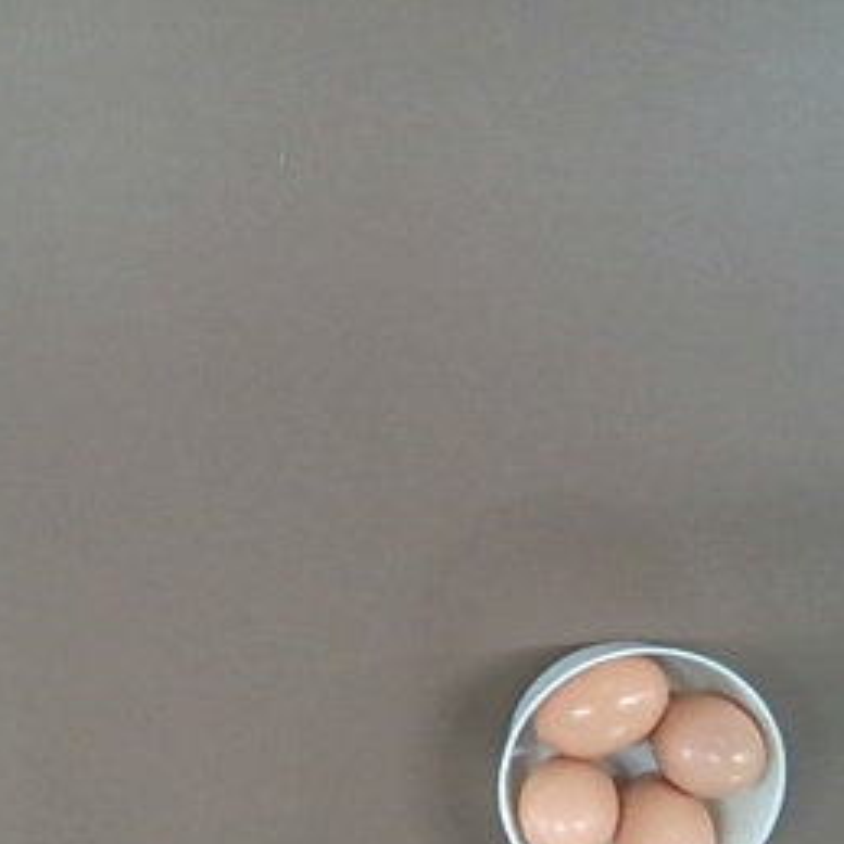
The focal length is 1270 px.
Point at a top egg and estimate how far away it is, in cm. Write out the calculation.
Location: (607, 712)
Endpoints: (542, 740), (667, 677)
Size in pixels = √((667 - 542)² + (740 - 677)²) = 140 px
Real size ≈ 5.8 cm
Depth = focal length · real size / size in pixels = 1270 · 5.8 / 140 = 52.6 cm
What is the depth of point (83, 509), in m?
0.542
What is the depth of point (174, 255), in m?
0.518
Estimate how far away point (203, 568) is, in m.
0.547
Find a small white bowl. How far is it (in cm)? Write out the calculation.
Location: (744, 819)
Endpoints: (500, 778), (783, 778)
Size in pixels = 783 - 500 = 283 px
Real size ≈ 11.7 cm
Depth = focal length · real size / size in pixels = 1270 · 11.7 / 283 = 52.5 cm
